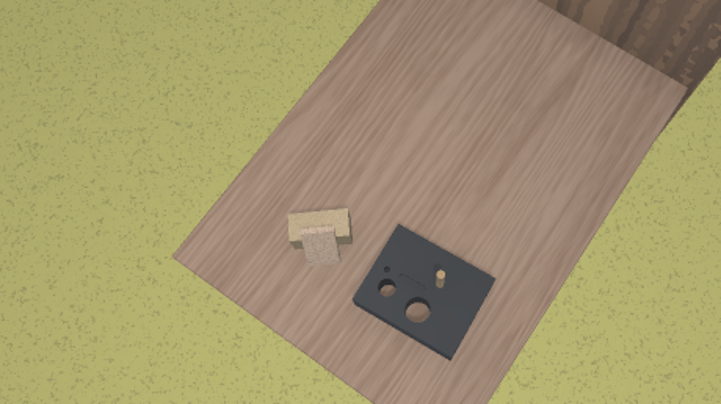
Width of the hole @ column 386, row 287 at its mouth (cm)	2.6
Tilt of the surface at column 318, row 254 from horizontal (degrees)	68
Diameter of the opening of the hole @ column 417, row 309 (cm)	3.7
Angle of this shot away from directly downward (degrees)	18
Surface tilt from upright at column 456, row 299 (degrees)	90
